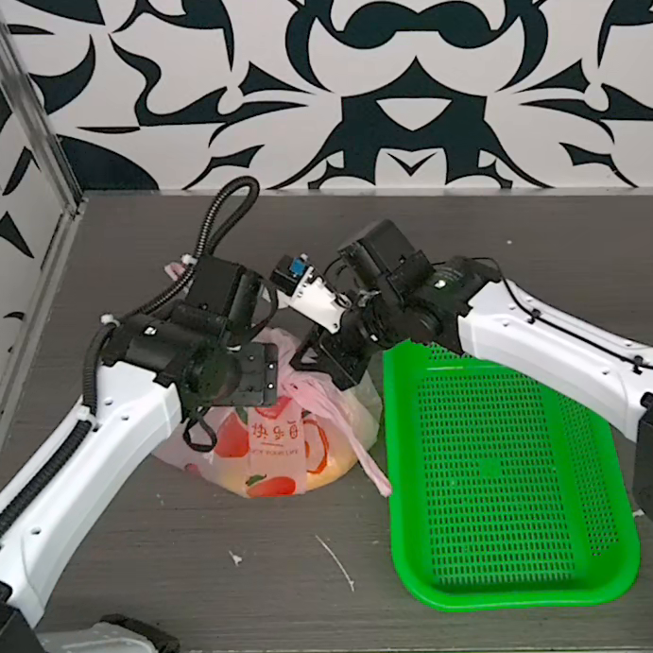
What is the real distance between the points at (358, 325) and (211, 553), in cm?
35.2
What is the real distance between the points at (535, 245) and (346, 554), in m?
0.594
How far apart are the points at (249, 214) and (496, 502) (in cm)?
47.6
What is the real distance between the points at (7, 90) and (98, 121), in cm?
13.9
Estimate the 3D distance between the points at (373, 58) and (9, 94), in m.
0.561
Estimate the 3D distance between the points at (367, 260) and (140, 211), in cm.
68.2
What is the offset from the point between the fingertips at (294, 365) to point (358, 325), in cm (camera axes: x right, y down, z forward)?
7.8, -5.4, -9.2
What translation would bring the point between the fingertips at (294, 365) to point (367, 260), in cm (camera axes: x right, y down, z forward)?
8.8, -12.2, -13.6
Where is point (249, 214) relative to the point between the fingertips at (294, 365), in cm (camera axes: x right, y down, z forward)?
-2.9, -16.8, -12.4
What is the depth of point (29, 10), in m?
1.027
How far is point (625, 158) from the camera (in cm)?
123.6
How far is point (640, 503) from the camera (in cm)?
56.6
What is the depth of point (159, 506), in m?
0.895
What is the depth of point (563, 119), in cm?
118.4
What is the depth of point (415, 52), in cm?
108.5
